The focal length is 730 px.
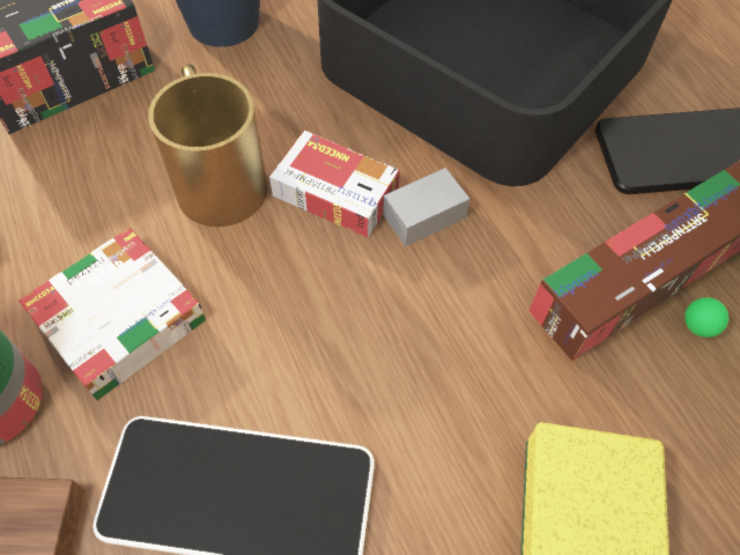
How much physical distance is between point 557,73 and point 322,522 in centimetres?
39.9

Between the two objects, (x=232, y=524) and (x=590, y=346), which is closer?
(x=232, y=524)

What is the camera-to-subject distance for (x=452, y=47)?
2.003ft

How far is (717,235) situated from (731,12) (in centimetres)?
28.4

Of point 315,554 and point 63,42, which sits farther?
point 63,42

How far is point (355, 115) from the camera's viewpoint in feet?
1.887

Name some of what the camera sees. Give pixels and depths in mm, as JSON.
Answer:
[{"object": "box", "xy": [334, 183], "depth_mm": 511}, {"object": "ball", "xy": [707, 317], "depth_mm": 461}, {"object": "phone", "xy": [234, 491], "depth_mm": 417}, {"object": "block", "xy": [426, 206], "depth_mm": 502}]

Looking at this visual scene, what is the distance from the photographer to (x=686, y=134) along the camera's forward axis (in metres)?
0.558

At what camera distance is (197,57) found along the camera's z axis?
1.987ft

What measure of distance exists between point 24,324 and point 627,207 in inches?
16.68

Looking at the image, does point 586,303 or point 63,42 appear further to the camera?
point 63,42

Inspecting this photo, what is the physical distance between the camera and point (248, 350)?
1.544 ft

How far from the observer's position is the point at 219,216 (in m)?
0.509

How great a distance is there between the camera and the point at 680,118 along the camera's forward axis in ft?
1.858

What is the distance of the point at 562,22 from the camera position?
62.8cm

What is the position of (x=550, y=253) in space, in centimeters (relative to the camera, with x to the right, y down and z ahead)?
(12.6, -1.7, 51.1)

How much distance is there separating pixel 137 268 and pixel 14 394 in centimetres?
10.5

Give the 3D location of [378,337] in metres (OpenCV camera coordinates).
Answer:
(0.006, 0.039, 0.477)
